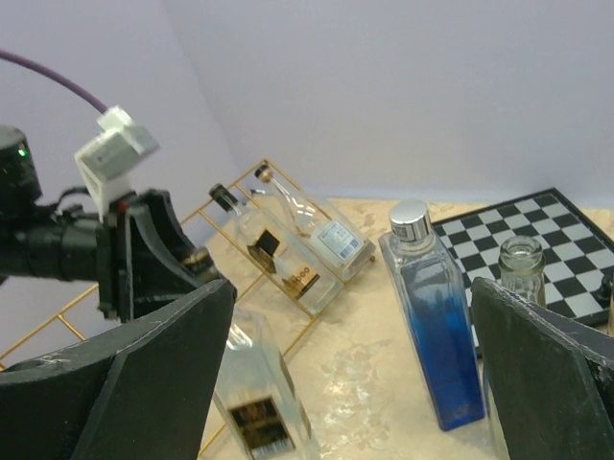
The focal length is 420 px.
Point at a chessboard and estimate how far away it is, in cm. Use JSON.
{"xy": [541, 216], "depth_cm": 74.3}
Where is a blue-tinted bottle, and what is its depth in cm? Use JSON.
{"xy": [422, 267], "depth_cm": 35.7}
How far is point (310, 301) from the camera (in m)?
0.694
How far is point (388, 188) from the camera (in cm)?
97.8
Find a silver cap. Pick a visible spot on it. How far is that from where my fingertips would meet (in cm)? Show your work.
Where the fingertips would meet: pixel (347, 309), depth: about 14.8 cm
Silver cap: pixel (412, 227), depth: about 34.6 cm
Ahead = object depth - fingertip depth = 34.6 - 14.8 = 19.8 cm
Right of the fingertips: about 5.1 cm
Down from the fingertips: about -3.3 cm
Straight-line distance = sqrt(ahead^2 + right^2 + down^2) = sqrt(19.8^2 + 5.1^2 + (-3.3)^2) = 20.7 cm
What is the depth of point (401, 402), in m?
0.559
